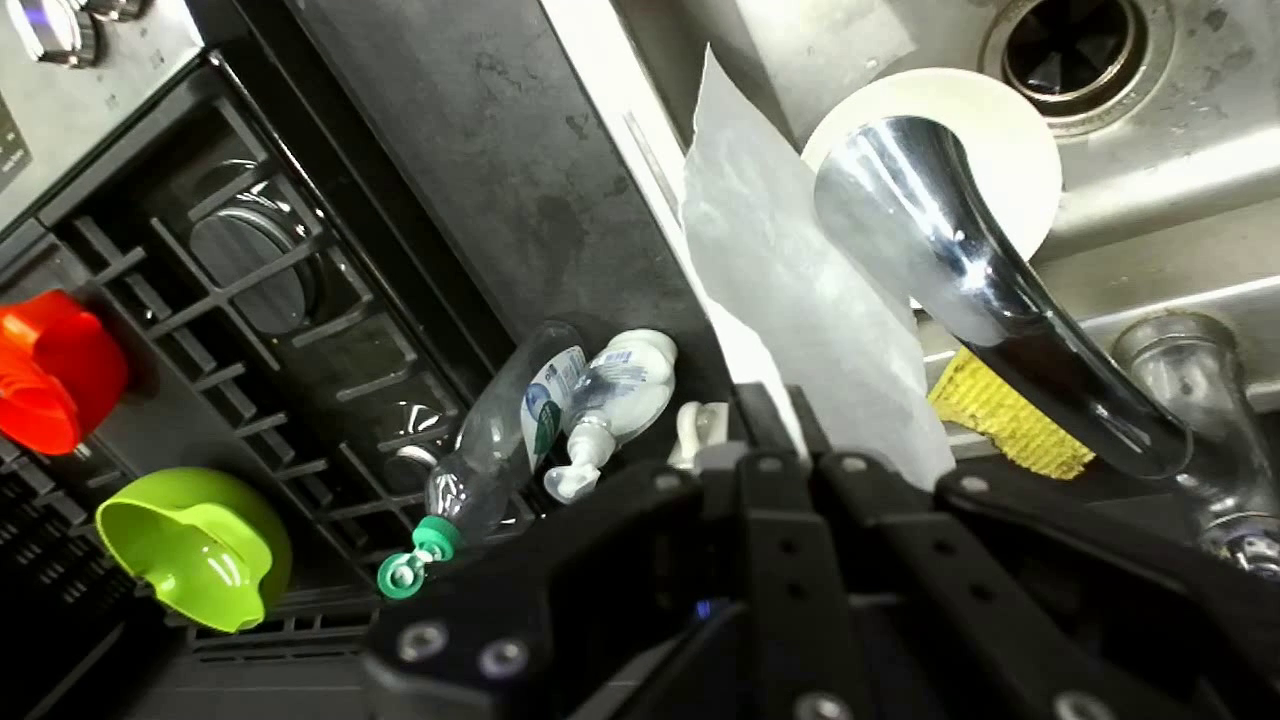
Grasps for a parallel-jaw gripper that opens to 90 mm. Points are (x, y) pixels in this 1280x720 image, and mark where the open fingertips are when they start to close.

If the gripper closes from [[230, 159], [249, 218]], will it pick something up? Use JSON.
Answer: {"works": true}

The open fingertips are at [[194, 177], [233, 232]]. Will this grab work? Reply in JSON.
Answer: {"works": true}

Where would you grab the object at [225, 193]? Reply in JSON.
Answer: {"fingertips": [[224, 172], [251, 209]]}

